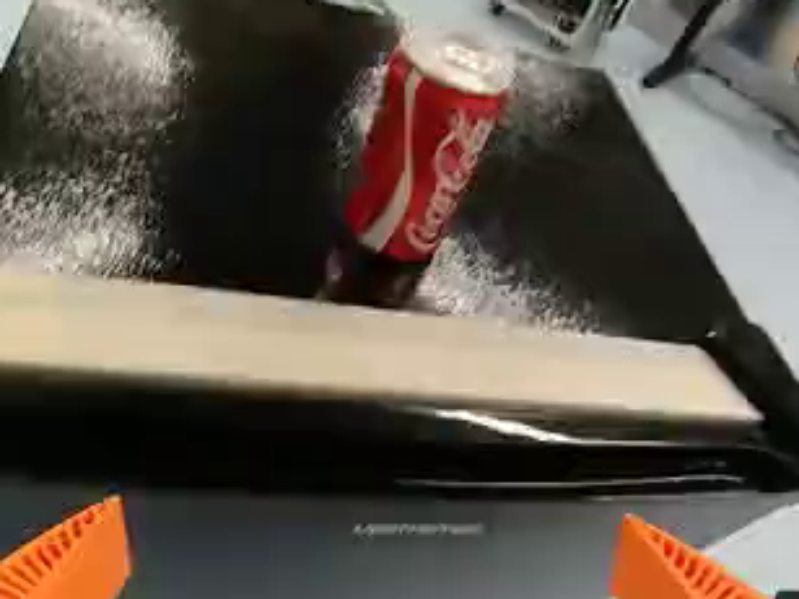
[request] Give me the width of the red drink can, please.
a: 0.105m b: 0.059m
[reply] b
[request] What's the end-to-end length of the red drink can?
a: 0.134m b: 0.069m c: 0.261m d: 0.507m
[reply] a
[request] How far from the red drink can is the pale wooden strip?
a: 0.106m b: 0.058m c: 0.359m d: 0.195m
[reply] a
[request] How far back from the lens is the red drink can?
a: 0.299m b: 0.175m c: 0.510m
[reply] a
